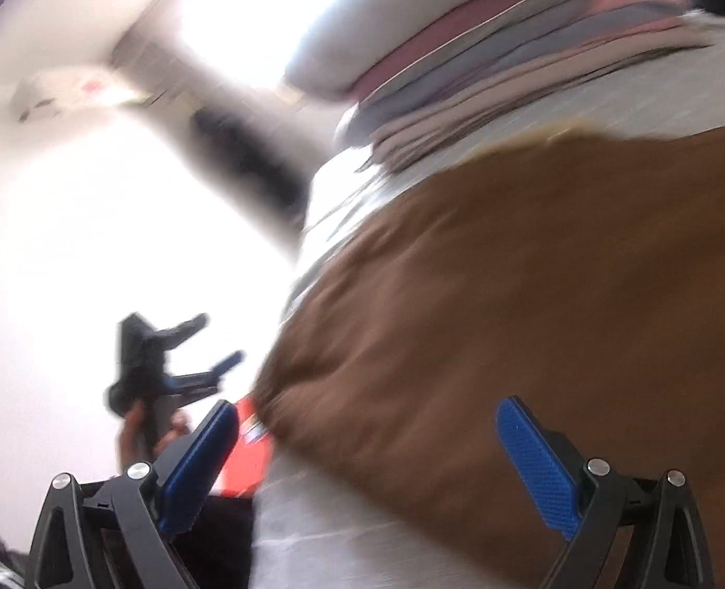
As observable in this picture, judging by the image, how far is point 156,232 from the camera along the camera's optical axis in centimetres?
152.4

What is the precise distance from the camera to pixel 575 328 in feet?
0.581

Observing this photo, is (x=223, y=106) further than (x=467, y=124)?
Yes

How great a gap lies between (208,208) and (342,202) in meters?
1.472

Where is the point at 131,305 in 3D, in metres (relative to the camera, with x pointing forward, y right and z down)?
(1.208, -1.070, 0.030)

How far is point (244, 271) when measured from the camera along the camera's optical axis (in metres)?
1.947

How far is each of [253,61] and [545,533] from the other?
290.7 cm

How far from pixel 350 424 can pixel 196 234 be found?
1.893 metres

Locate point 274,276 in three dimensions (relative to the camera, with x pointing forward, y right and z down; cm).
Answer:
(213.0, -59.8, -12.6)

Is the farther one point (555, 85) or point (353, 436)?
point (555, 85)

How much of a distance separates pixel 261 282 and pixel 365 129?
151.7 cm

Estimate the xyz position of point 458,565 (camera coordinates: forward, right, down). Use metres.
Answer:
(0.137, 0.058, 0.163)

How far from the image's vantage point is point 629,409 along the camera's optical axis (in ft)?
0.400

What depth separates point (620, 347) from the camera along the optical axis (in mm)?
147

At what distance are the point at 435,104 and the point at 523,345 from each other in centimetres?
54.7

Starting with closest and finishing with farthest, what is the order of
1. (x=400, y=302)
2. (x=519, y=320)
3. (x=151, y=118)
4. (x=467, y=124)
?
(x=519, y=320)
(x=400, y=302)
(x=467, y=124)
(x=151, y=118)

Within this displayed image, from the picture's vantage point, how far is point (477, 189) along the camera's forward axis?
1.011ft

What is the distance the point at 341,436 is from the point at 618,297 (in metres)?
0.242

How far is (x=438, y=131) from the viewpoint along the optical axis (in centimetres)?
56.1

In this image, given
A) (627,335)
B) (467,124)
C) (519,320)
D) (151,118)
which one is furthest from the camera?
(151,118)

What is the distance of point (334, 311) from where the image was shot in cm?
38.9

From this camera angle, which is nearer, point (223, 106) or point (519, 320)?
point (519, 320)

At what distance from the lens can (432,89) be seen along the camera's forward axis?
0.530 m
